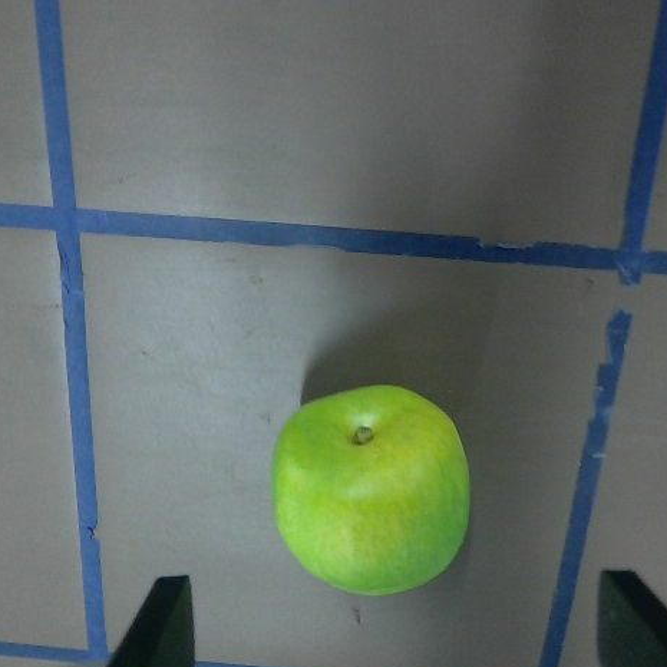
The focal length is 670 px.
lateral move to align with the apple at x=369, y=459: left: 0.2 cm
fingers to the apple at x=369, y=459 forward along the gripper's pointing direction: 8.2 cm
